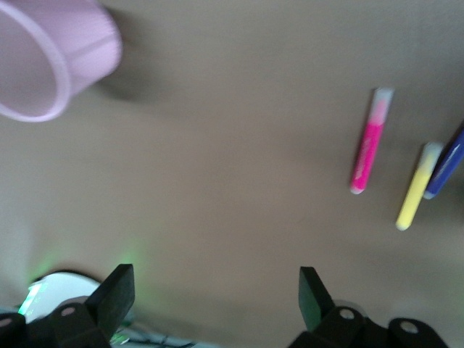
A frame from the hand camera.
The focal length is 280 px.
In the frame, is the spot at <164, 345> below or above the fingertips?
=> In the frame, the spot at <164, 345> is below the fingertips.
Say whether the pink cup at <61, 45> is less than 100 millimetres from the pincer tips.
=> no
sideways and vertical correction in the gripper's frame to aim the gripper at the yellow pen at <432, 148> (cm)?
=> The alignment correction needed for the yellow pen at <432, 148> in the gripper frame is 23.1 centimetres to the right and 8.0 centimetres up.
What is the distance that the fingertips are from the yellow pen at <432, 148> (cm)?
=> The yellow pen at <432, 148> is 28.9 centimetres away.
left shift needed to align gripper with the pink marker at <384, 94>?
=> no
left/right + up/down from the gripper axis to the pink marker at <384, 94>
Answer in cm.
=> The gripper should go 16.1 centimetres to the right and 13.4 centimetres up.
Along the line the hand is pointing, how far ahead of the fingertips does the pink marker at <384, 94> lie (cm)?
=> Something like 12.7 centimetres.
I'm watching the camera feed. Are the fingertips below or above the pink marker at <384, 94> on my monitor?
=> The fingertips appear below the pink marker at <384, 94> in the picture.
